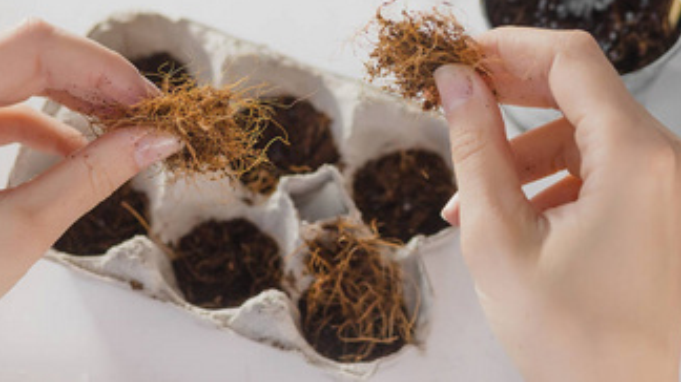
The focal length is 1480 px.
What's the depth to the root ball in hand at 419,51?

54.3 cm

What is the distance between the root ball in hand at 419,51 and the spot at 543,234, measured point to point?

9.4 cm

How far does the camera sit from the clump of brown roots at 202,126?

55.1 cm

